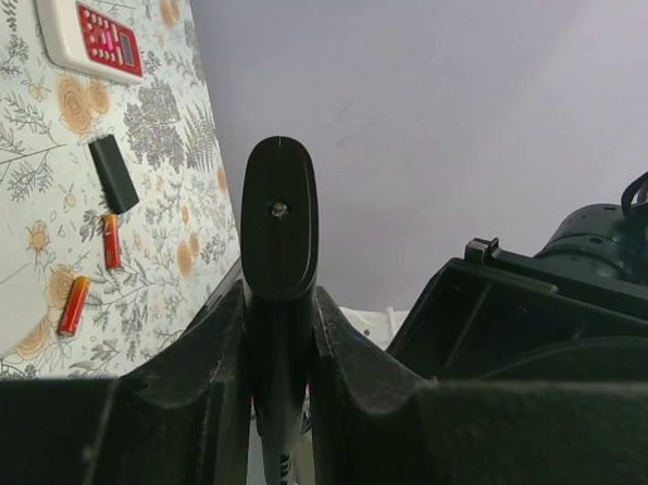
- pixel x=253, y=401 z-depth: 11.5 cm
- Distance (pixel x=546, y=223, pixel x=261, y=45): 51.9 cm
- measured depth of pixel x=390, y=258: 82.3 cm
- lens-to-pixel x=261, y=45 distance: 73.9 cm
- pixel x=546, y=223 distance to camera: 79.1 cm
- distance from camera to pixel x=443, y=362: 20.7 cm
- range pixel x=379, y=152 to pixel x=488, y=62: 20.2 cm
